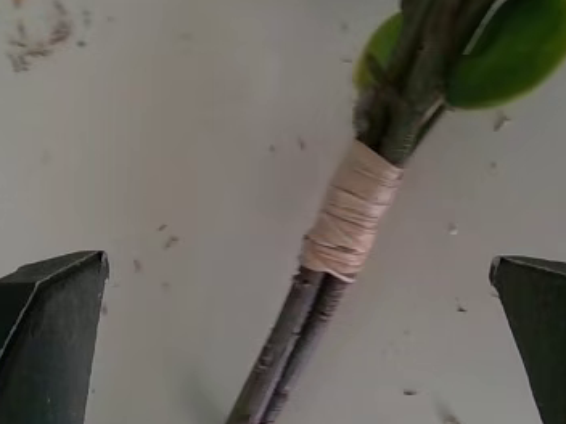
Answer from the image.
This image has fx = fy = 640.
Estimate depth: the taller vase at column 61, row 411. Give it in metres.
not visible
Locate the twine-wrapped stems and estimate the distance from the camera (metres).
column 348, row 209, 0.131 meters
